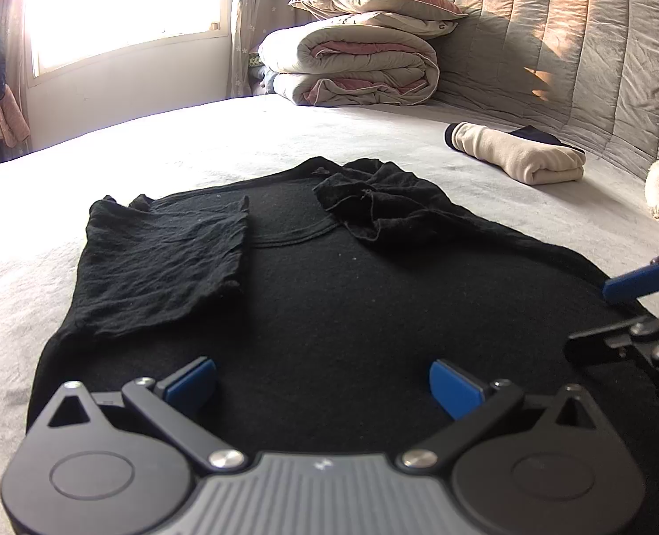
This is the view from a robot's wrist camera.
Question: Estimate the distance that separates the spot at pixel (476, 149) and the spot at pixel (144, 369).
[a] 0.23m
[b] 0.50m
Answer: b

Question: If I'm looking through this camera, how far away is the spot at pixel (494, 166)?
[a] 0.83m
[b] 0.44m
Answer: b

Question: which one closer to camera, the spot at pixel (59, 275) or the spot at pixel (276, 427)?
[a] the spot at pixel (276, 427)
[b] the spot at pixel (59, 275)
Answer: a

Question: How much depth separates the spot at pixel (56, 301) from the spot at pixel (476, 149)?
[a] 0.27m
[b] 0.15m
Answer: a

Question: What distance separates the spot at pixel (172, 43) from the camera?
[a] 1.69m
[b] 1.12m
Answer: a

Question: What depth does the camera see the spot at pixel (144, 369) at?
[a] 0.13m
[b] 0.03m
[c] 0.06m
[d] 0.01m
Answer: a

